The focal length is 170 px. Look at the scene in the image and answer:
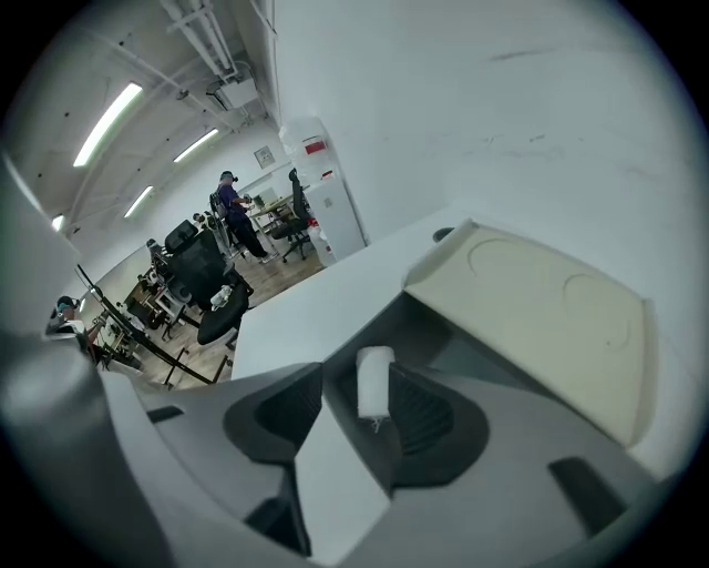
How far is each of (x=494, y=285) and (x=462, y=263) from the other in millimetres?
39

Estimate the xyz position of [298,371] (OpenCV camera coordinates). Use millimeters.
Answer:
(-29, 46, 79)

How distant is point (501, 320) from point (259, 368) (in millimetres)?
315

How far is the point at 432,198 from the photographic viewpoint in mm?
424

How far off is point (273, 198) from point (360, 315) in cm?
295.3

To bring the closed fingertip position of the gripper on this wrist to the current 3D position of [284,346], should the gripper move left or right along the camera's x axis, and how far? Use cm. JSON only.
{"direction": "left", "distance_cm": 10.7}

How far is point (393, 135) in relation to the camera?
408mm

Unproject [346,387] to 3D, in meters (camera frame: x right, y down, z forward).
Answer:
(-0.010, 0.115, 0.164)

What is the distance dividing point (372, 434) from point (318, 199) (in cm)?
123.0

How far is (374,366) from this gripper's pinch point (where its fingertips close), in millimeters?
46

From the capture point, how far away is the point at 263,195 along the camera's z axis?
236.6 cm

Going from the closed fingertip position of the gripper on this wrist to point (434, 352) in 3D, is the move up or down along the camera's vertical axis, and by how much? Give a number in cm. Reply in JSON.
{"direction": "down", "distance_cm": 2.1}

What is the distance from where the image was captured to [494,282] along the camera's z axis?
0.123 meters

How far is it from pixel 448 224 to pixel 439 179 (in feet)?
0.465

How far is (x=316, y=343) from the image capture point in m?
0.234

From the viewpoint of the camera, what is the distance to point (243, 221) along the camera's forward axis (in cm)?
238.2

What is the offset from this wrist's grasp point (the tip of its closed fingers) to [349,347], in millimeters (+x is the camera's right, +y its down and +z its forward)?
(2, 7, 40)

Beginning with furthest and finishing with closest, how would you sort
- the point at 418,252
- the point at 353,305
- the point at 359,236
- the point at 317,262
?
the point at 317,262
the point at 359,236
the point at 418,252
the point at 353,305

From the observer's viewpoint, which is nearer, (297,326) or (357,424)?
(357,424)

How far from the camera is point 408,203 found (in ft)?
1.809

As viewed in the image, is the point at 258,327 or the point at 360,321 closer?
the point at 360,321

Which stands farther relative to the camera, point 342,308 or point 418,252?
point 418,252

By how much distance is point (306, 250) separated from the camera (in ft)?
7.857

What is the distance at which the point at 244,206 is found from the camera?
239.9 centimetres

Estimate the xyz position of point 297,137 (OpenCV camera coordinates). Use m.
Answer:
(-0.373, -0.937, 0.860)

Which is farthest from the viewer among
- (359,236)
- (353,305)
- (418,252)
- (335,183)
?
(359,236)

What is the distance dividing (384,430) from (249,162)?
18.056 ft
